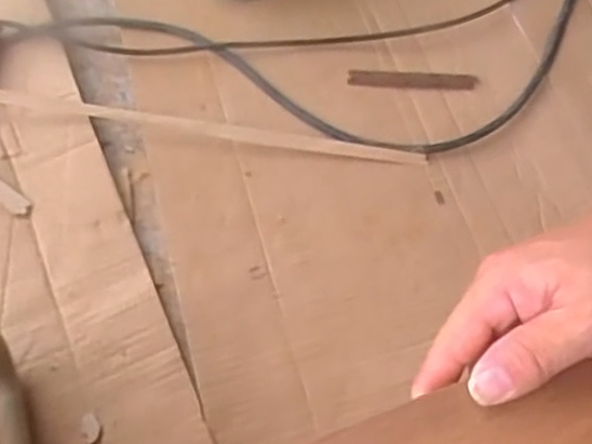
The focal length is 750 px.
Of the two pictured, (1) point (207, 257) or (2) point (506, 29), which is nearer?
(1) point (207, 257)

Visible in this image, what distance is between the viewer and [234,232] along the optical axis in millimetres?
732

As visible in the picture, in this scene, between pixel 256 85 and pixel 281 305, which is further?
pixel 256 85

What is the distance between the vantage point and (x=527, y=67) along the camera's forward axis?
80.5 centimetres

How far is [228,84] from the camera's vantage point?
804 millimetres

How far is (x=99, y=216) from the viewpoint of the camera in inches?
29.02

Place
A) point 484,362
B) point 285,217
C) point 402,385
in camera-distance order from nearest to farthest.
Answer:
point 484,362 < point 402,385 < point 285,217

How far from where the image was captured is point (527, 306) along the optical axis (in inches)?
13.87

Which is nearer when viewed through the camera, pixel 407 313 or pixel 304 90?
pixel 407 313

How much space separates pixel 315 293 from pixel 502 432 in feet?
1.211

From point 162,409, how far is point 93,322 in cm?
10.2

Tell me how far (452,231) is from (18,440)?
41.9 cm

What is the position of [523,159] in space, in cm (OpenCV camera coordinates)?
(23.2, -6.4, 75.4)

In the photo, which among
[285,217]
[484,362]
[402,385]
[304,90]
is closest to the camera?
[484,362]

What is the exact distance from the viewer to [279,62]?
0.821 meters

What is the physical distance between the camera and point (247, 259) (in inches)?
28.31

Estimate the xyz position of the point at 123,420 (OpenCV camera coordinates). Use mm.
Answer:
(-143, 164, 656)

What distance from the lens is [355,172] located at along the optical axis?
75.7cm

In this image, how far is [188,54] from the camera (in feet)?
2.705

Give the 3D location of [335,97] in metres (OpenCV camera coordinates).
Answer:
(0.043, -0.135, 0.807)

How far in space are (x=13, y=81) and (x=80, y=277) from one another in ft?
0.784

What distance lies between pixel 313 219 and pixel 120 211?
18.7cm

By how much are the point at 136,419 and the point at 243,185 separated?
23.8 centimetres
